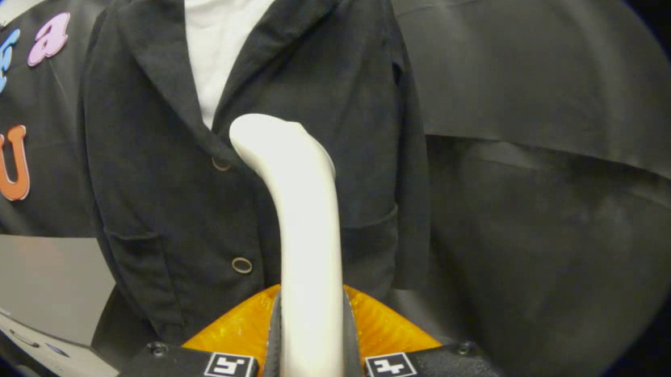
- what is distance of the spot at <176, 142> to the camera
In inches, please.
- 7.8 inches
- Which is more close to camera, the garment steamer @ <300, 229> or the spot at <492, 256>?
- the garment steamer @ <300, 229>
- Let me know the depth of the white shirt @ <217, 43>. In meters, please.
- 0.200 meters
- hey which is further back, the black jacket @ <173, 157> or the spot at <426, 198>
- the spot at <426, 198>
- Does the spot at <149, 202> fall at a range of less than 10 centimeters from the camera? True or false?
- false
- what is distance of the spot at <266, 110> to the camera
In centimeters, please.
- 22.6 centimeters
